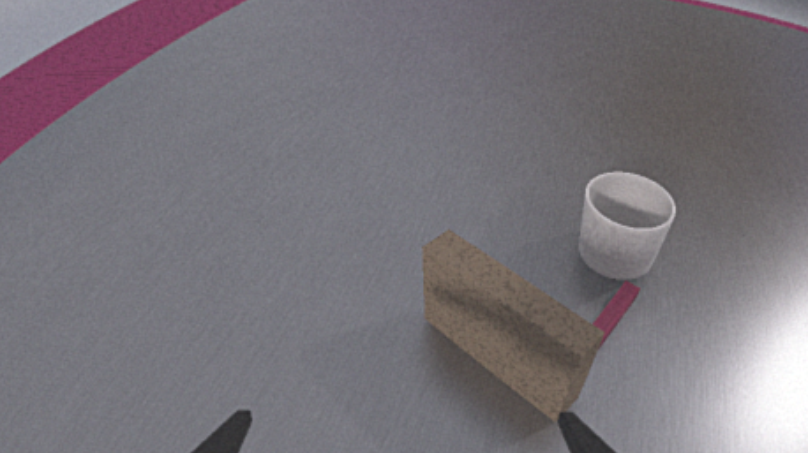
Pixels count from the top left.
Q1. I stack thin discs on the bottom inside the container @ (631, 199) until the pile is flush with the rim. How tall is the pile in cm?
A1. 4.0 cm

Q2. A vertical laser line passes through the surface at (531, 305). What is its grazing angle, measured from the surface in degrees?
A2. 90 deg

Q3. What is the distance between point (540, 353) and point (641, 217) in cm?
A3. 15.3 cm

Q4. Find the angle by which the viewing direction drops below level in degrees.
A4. 41 deg

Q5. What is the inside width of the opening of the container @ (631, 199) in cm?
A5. 5.3 cm

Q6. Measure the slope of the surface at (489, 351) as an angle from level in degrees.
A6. 90 deg

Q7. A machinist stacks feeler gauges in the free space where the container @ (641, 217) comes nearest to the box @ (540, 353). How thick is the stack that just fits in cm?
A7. 7.8 cm

